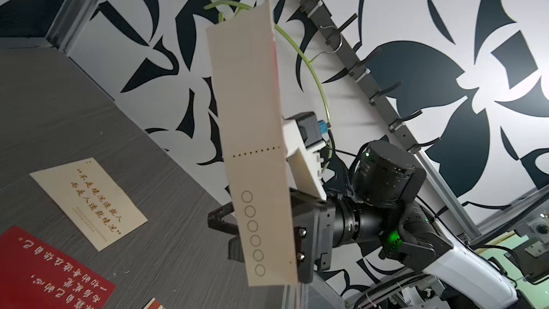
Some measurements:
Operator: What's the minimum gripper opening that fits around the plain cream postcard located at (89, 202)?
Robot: 3.9 in
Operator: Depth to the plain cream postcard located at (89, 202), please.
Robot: 17.0 in
